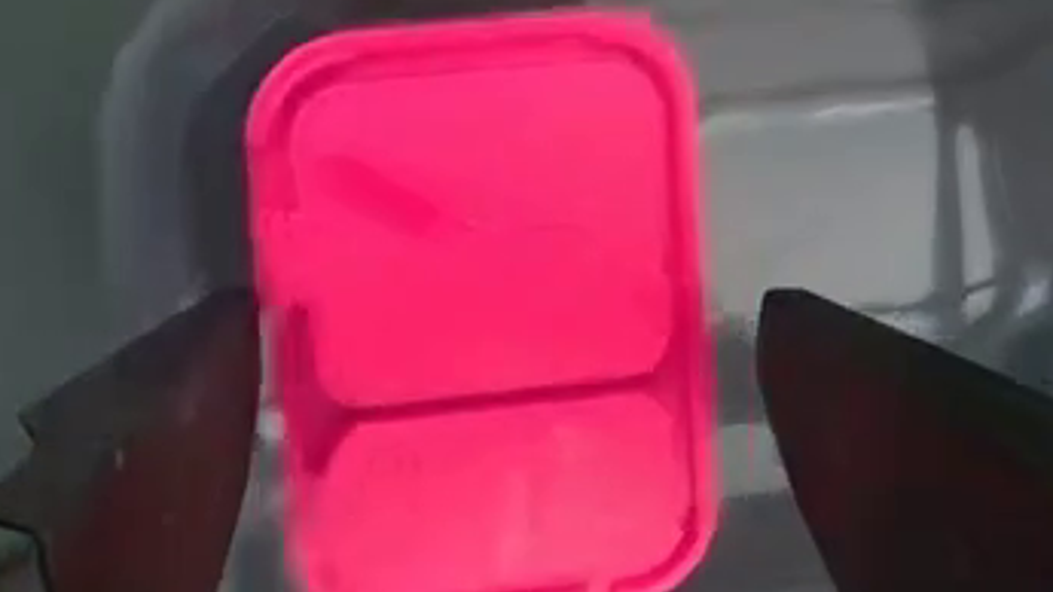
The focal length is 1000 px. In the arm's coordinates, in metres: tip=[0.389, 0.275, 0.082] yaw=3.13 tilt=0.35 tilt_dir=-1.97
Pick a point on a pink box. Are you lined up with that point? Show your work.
Pink box: pixel (480, 306)
Spot straight below the gripper: (502, 323)
Gap right in the image ~ -0.002 m
Gap up in the image ~ 0.002 m
Image right, in the arm's axes = (cos(yaw), sin(yaw)) = (cos(3.13), sin(3.13)) = (-1.000, 0.012)
Image up, in the arm's axes = (-sin(yaw), cos(yaw)) = (-0.012, -1.000)
Move = gap right * image right + gap up * image up = -0.002 * (-1.000, 0.012) + 0.002 * (-0.012, -1.000) = (0.002, -0.002) m
New position = tip + move = (0.389, 0.275) + (0.002, -0.002) = (0.391, 0.273) m
Distance to move = sqrt(0.002**2 + (-0.002)**2) = 0.003 m
Lined up (within 0.02 m)? 0.003 < 0.02, so yes
